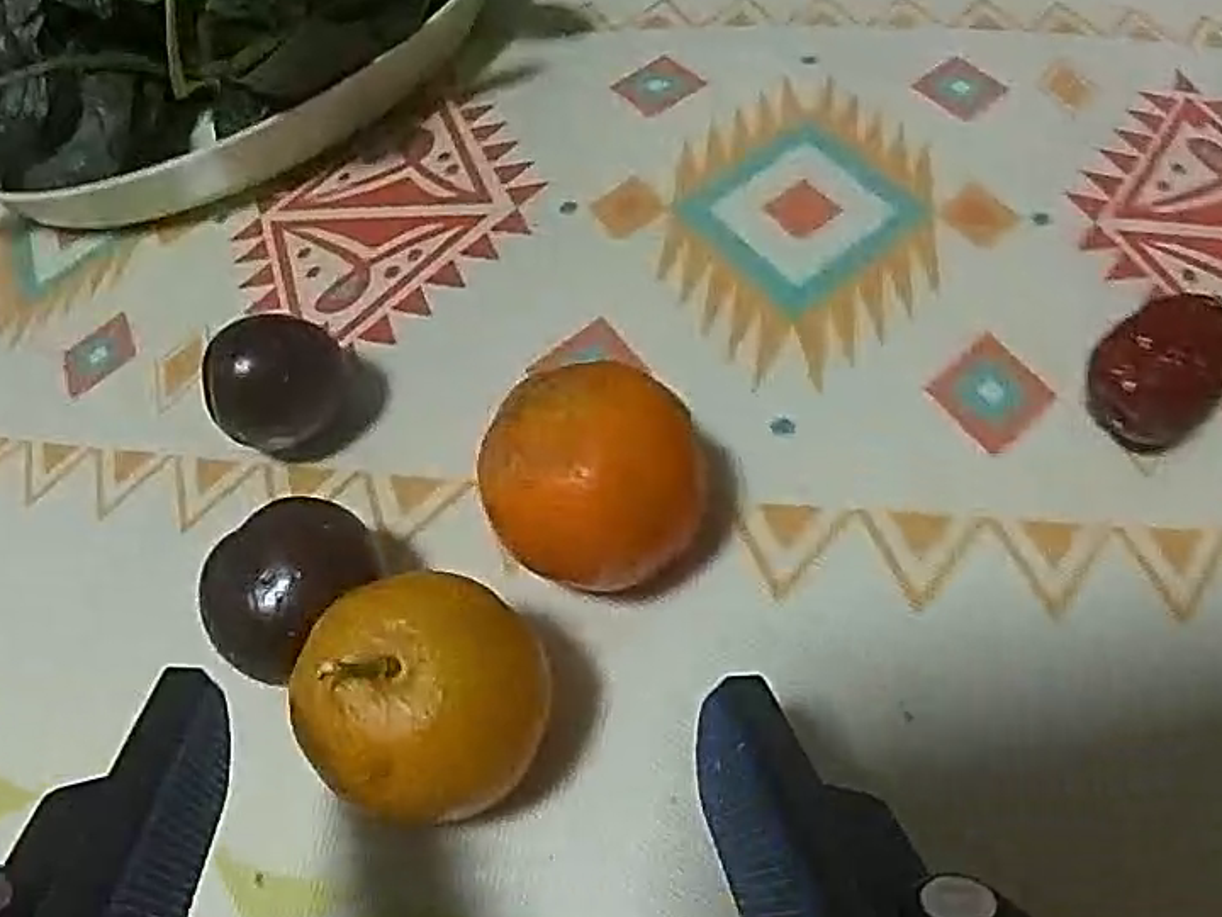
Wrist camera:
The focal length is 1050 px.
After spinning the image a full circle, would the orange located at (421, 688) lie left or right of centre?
Left

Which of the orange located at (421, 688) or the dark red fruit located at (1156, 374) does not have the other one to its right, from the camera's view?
The dark red fruit

